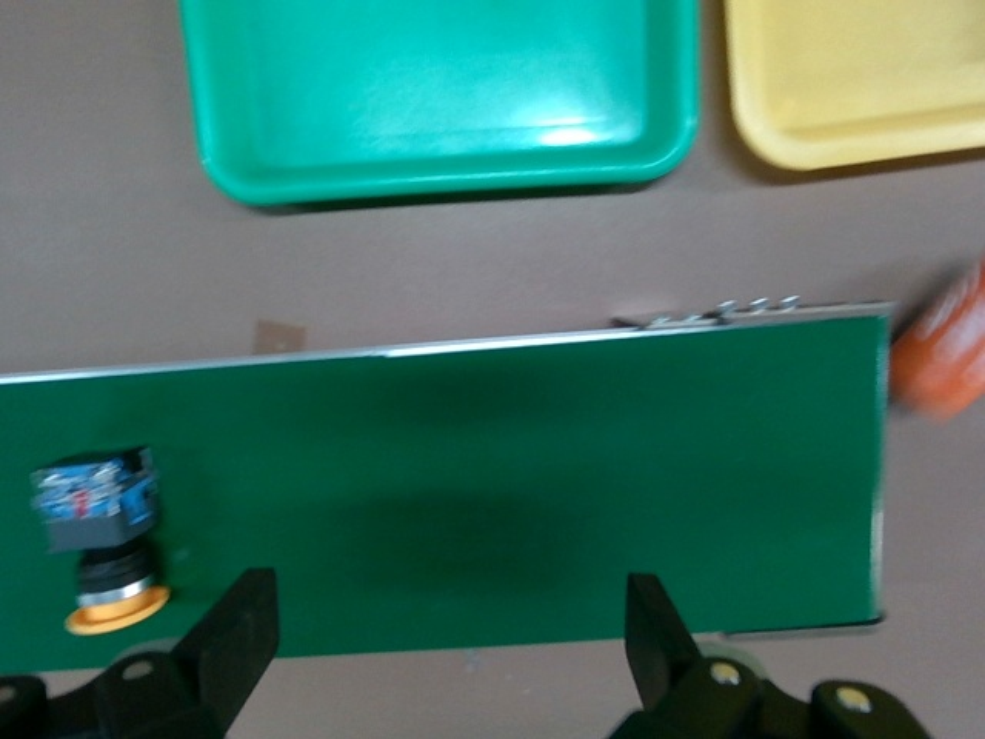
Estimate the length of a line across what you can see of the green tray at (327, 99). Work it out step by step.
Real size ≈ 25.0 cm
Edge pixels: (194, 102), (696, 102)
Size in pixels = 696 − 194 = 502 px
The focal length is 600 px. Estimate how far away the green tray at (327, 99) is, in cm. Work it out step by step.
Distance from the camera = focal length × real size / size in pixels = 600 × 25.0 / 502 = 29.9 cm
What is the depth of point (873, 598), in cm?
28.8
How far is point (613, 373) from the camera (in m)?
0.268
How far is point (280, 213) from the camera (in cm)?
32.8
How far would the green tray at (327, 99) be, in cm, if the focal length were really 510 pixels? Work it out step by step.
Distance from the camera = focal length × real size / size in pixels = 510 × 25.0 / 502 = 25.4 cm
